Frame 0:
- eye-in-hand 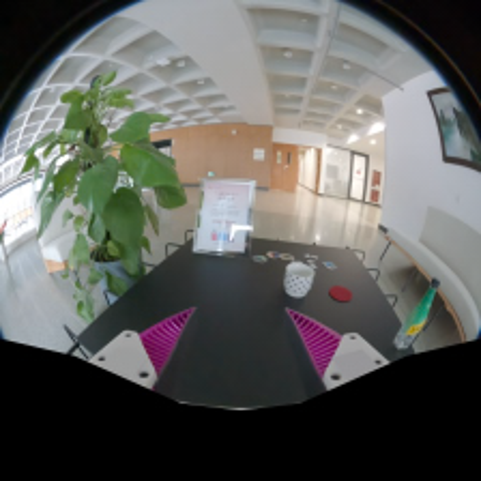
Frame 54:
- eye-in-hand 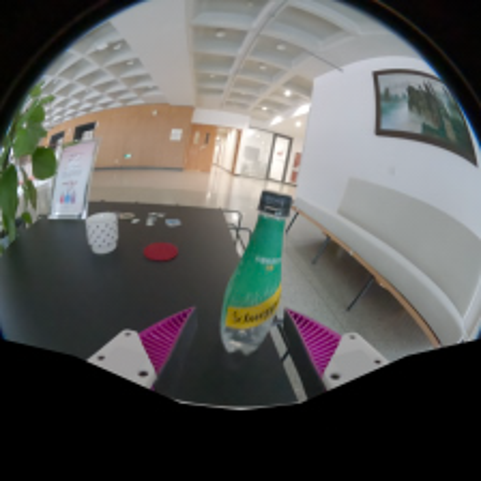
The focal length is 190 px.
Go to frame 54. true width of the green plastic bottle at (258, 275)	4.7 centimeters.
